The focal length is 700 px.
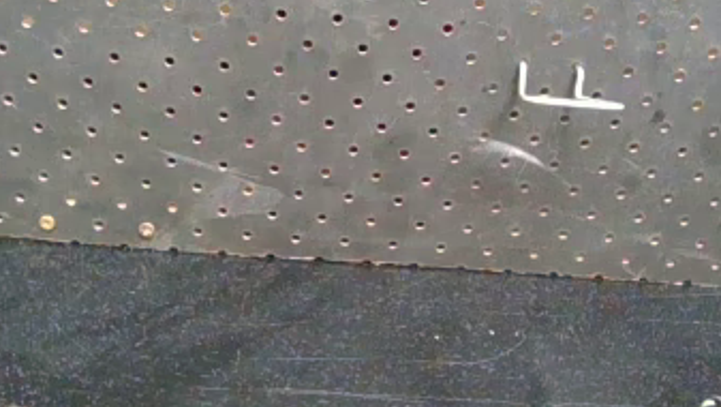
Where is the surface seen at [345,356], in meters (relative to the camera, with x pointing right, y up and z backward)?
(-0.007, -0.070, -0.322)

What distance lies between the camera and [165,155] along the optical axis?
35.0 cm

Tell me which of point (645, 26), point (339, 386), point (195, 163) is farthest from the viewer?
point (195, 163)

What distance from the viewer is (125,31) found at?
0.321 m

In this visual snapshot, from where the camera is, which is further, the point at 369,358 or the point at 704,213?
the point at 704,213

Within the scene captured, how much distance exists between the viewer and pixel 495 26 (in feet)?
1.068

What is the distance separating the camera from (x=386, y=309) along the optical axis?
35.3cm

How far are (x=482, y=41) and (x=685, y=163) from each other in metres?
0.128

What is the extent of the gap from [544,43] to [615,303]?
0.467 ft

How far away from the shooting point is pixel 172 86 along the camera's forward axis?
13.15 inches

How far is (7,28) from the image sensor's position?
319 mm

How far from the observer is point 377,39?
32.7 cm

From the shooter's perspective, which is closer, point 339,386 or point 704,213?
point 339,386

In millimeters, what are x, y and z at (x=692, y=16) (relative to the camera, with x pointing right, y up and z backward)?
(156, 88, -325)

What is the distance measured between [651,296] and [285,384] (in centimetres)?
20.4

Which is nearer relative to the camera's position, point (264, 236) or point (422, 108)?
point (422, 108)

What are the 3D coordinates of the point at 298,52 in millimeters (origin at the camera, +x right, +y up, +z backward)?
(-30, 72, -329)

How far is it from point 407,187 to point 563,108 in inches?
3.45

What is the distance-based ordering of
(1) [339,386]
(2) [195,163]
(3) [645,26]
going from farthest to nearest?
(2) [195,163], (3) [645,26], (1) [339,386]

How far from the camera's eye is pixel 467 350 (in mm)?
331

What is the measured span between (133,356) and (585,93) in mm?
247

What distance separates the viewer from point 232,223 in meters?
0.370

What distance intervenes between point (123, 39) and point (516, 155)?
0.201 metres
